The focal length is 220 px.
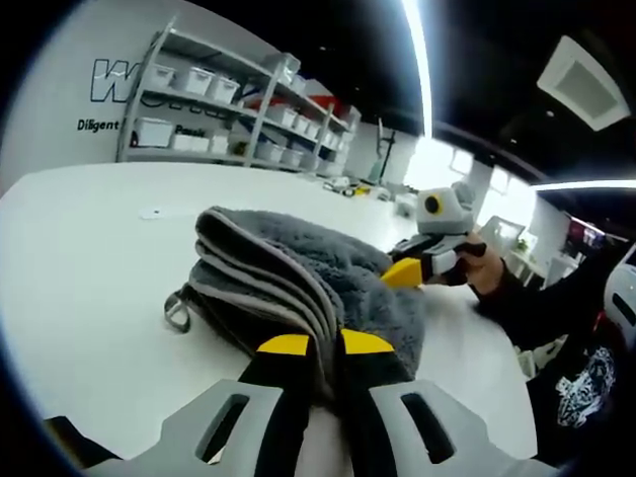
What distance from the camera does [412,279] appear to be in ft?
0.651

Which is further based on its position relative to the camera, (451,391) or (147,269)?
(147,269)

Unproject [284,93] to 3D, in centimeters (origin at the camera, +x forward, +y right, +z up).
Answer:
(261.8, -50.9, 212.4)

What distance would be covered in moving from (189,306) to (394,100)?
197.81 inches

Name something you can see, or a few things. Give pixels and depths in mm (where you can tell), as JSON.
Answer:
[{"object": "dark sleeve", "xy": [551, 304]}, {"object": "gray folded towel", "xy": [298, 277], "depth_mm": 115}, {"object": "bright ceiling light strip", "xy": [419, 53]}, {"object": "white table", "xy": [86, 277]}]

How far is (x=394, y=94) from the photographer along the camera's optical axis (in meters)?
3.457

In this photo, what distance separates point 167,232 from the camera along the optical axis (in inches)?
9.71

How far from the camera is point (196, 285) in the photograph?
0.378 feet

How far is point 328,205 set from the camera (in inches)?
29.44

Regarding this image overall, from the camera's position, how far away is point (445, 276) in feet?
0.880

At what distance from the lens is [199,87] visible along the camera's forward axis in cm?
135.9

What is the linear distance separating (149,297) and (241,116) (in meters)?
3.126

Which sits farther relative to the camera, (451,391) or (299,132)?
(299,132)

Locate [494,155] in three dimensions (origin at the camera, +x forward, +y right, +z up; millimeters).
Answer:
(3894, 4631, 2169)

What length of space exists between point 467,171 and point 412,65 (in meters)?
3.700

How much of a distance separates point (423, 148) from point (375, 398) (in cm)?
638.3

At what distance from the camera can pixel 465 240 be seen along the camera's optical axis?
233 millimetres

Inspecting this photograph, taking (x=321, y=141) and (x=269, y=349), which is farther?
(x=321, y=141)
